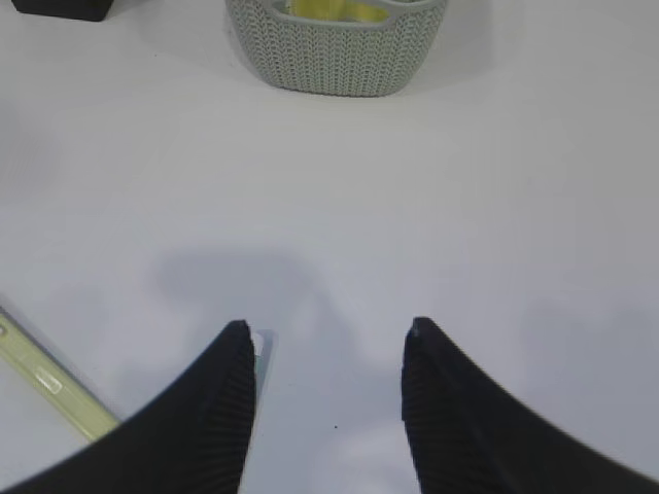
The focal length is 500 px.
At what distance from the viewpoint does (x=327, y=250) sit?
0.32m

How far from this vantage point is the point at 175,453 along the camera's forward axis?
6.8 centimetres

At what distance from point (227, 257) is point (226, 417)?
0.762ft

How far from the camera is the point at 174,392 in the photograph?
85mm

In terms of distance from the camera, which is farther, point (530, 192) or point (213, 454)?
point (530, 192)

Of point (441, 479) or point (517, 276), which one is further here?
point (517, 276)

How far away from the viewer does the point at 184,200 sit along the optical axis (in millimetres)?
336

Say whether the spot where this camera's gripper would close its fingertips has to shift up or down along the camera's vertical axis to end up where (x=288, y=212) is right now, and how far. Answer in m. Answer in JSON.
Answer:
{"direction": "up", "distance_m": 0.035}

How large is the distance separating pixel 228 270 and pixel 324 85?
153 mm

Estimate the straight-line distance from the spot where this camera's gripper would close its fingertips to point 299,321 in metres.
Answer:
0.18

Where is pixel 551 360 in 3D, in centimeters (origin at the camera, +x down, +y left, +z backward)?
(7.6, -12.5, -29.0)

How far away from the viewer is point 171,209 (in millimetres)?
332

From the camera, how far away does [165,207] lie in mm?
333

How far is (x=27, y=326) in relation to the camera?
292 mm

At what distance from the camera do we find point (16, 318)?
29.4 cm

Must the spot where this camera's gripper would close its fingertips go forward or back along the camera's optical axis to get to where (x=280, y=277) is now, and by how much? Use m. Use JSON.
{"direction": "forward", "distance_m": 0.190}

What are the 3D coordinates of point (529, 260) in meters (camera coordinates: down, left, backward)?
(0.021, -0.125, -0.320)

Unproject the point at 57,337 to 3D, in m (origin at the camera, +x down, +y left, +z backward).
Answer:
(0.062, 0.156, -0.290)

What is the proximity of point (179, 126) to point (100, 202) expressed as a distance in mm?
78

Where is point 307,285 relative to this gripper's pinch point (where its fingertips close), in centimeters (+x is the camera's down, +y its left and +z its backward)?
(1.0, 1.4, -18.8)

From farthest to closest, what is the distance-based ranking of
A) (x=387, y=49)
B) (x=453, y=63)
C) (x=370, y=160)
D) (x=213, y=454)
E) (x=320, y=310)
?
(x=453, y=63) > (x=370, y=160) > (x=387, y=49) > (x=320, y=310) > (x=213, y=454)

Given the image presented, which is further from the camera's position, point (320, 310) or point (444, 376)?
point (320, 310)

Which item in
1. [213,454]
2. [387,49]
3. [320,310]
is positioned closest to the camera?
[213,454]

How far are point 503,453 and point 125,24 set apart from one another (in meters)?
0.44

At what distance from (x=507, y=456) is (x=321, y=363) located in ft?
0.74

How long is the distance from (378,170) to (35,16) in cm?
31.2

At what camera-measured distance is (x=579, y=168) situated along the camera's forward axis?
35.5cm
